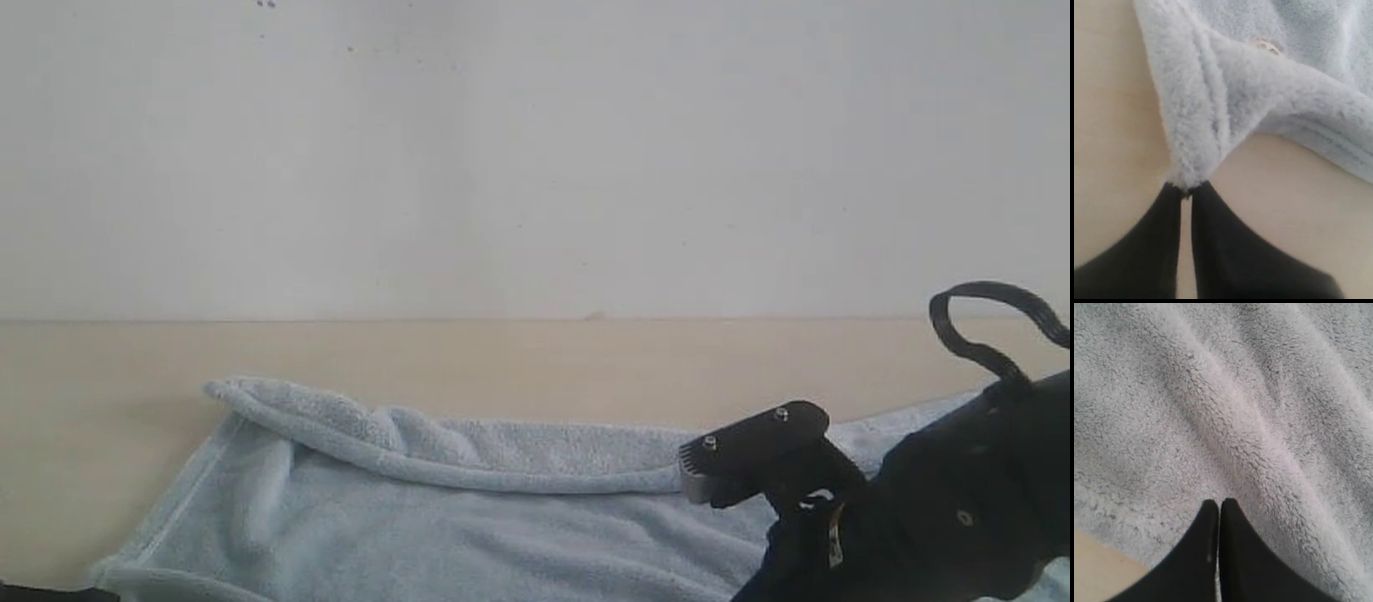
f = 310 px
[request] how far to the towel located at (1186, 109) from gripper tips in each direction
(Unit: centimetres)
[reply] 0.2 cm to the left, 3.4 cm up, 3.3 cm forward.
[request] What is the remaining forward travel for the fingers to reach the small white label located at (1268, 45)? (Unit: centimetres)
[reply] Approximately 6.4 cm.
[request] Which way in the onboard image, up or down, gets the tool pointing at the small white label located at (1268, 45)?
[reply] Up.
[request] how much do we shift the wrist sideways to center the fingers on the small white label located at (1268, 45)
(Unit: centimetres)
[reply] 4.1 cm to the right.
